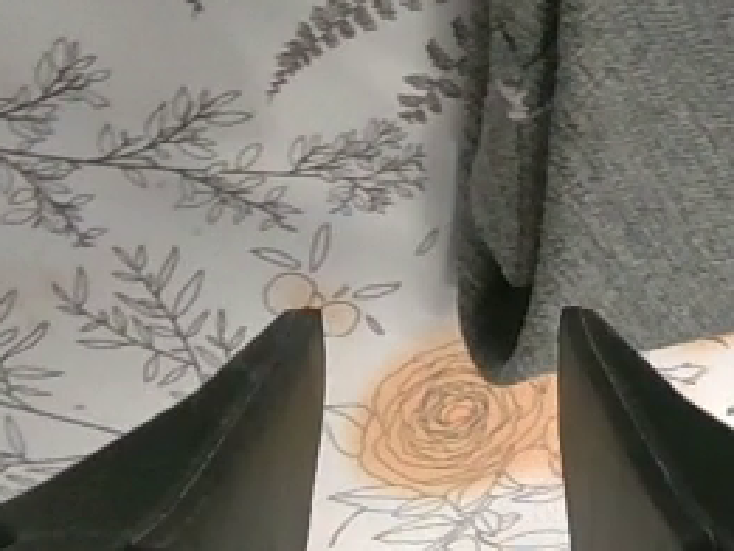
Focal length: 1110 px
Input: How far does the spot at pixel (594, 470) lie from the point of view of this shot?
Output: 107 millimeters
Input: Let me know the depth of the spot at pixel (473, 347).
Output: 189 millimeters
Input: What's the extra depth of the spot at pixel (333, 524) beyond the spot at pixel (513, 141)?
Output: 73 millimeters
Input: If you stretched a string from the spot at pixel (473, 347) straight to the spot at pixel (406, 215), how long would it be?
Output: 25 millimeters
